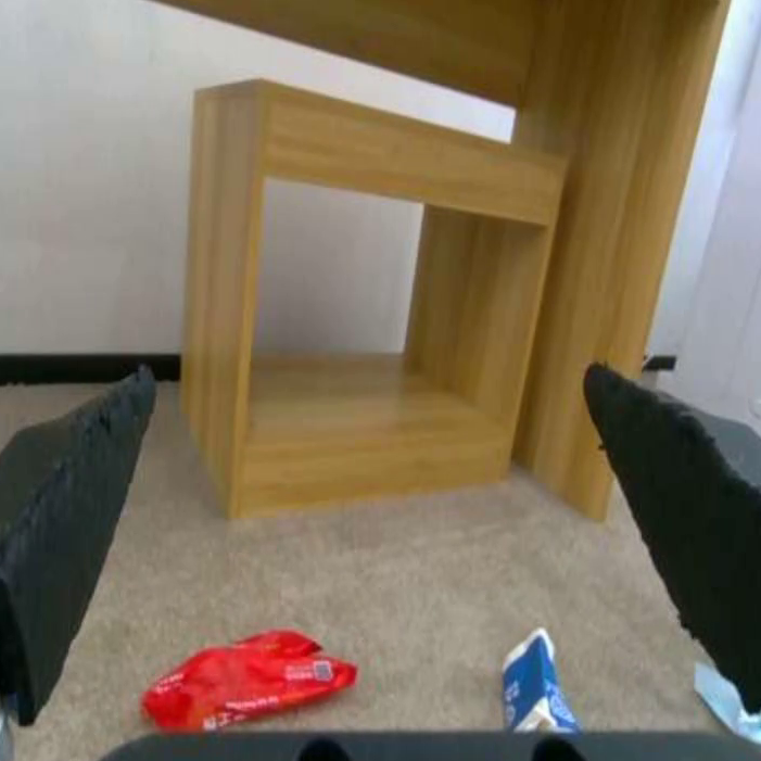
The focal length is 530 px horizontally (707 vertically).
est. length of the red wrapper near (265, 673)	18.2 cm.
